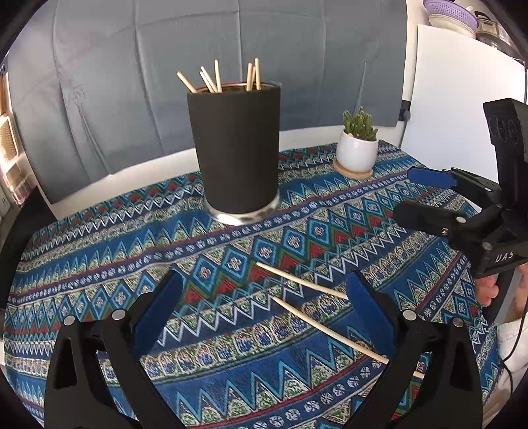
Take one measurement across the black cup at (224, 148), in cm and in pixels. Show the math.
True span: about 9.7 cm
Edges: (195, 148), (278, 148)
Span in the image = 278 - 195 = 83 px
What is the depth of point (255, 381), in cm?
12.8
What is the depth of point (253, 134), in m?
0.199
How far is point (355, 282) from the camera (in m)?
0.097
